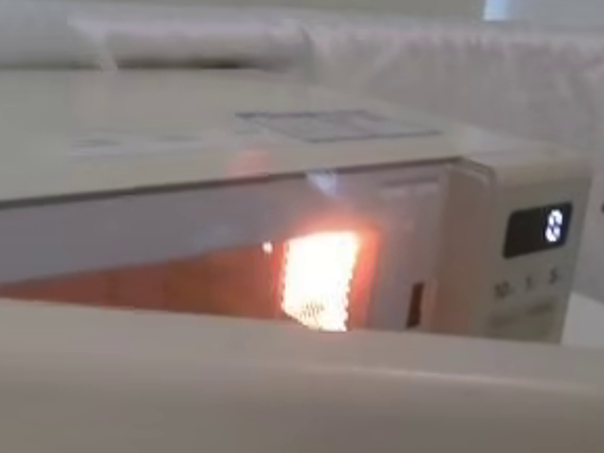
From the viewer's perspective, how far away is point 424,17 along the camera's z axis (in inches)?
30.30

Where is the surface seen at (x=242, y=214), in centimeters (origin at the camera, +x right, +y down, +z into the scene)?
(-2.2, -0.4, 30.3)

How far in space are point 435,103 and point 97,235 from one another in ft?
1.863

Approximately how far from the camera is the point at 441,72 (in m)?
0.779

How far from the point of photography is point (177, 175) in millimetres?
290

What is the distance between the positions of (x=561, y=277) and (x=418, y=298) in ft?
0.302

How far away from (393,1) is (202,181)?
0.688 meters

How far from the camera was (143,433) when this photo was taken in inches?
6.43

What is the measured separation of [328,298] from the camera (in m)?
0.345

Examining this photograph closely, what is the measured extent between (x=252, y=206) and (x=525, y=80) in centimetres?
63.6

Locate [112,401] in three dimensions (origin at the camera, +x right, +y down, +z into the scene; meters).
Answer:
(-0.037, 0.034, 0.162)

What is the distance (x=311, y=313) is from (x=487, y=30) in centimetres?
55.9

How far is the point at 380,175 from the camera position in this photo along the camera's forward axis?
13.90 inches

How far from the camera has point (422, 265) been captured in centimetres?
38.3

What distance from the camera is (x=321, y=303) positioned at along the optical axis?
342 millimetres

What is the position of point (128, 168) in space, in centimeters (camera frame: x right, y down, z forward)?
(-6.2, -2.1, 29.4)

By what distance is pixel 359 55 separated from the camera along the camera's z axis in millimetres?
703
